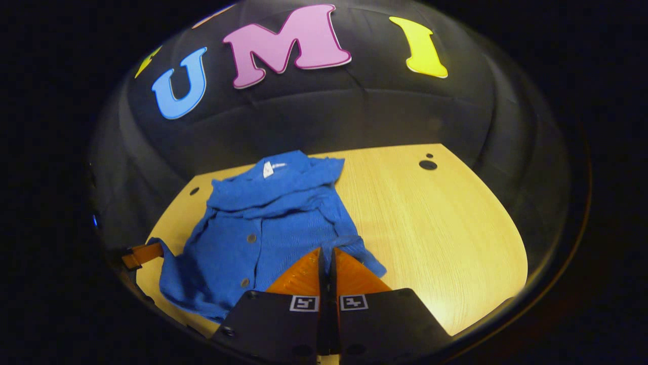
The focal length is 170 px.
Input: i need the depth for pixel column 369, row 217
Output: 11.3 in
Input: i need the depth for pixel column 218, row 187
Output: 16.4 in
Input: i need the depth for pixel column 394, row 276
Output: 7.2 in
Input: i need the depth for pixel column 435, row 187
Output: 12.2 in
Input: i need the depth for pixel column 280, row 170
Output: 20.1 in
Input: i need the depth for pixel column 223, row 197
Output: 14.5 in
